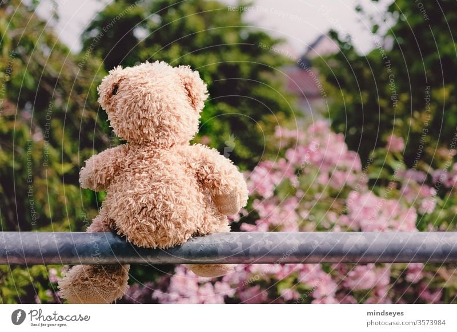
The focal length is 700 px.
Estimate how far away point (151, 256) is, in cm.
89.5
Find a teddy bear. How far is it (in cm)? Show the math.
Pixel: (155, 174)
Endpoints: (119, 298), (177, 67)
Apparent size = sqrt((177 - 119)^2 + (298 - 67)^2) = 238 px
Actual size ≈ 31.0 cm
Depth = focal length * actual size / apparent size = 700 * 31.0 / 238 = 91.2 cm
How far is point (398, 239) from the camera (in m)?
0.910
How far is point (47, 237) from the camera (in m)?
0.871
